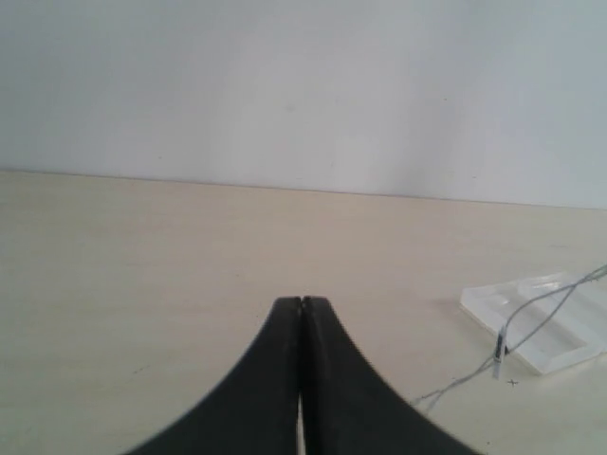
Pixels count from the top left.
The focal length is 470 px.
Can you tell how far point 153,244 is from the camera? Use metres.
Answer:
Around 0.523 metres.
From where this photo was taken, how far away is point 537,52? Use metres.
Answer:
Around 0.687 metres.
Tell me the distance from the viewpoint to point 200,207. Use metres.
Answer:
Around 0.622 metres.
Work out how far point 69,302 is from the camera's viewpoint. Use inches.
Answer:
Around 16.4 inches.
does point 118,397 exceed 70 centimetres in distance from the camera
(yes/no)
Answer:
No.
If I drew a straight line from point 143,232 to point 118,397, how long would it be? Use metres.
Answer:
Around 0.236 metres.
